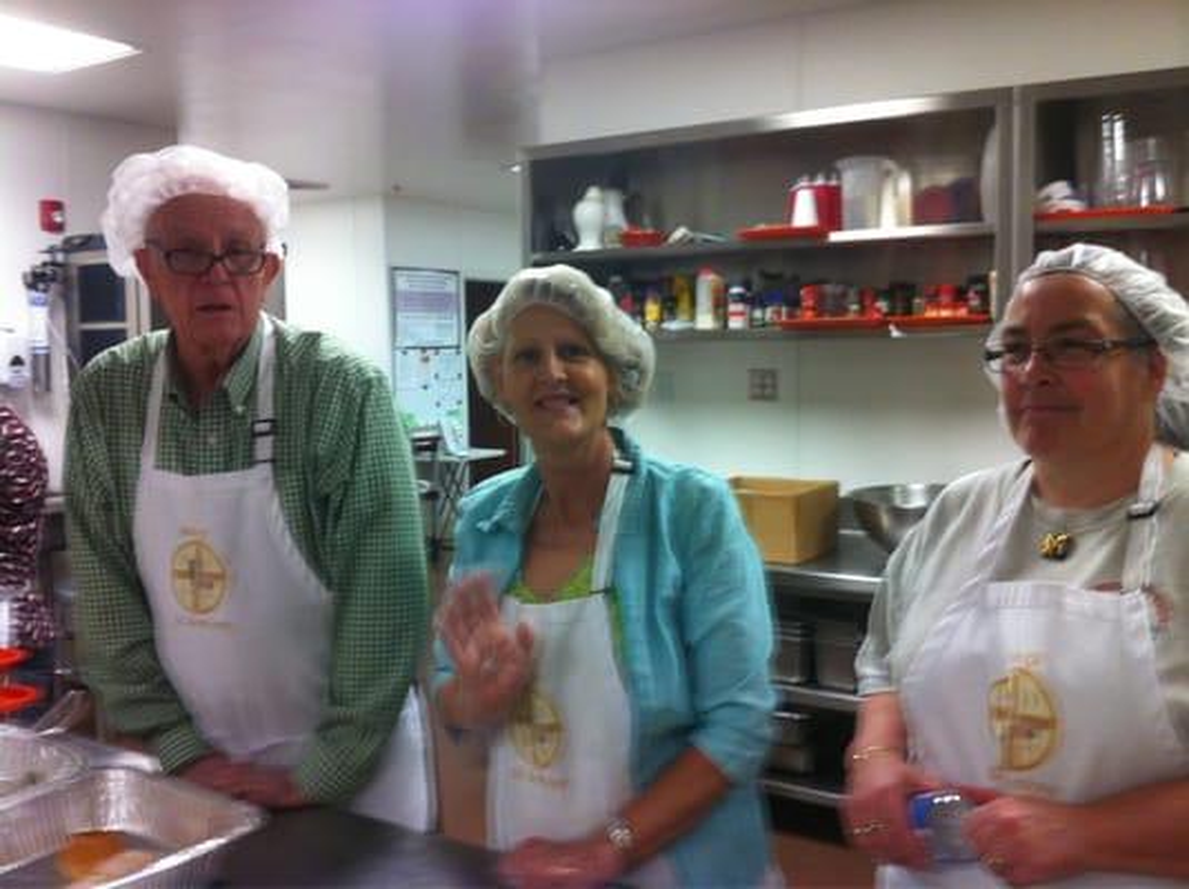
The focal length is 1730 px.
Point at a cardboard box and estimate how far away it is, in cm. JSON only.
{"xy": [790, 516], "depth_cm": 378.5}
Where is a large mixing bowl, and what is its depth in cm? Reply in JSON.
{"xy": [892, 510], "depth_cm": 359.5}
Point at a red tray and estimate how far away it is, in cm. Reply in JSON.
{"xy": [1103, 214], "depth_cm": 359.2}
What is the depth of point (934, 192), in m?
3.891
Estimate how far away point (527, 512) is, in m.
2.544
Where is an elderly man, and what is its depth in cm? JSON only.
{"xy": [247, 514], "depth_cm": 252.3}
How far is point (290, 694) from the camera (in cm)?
255.4
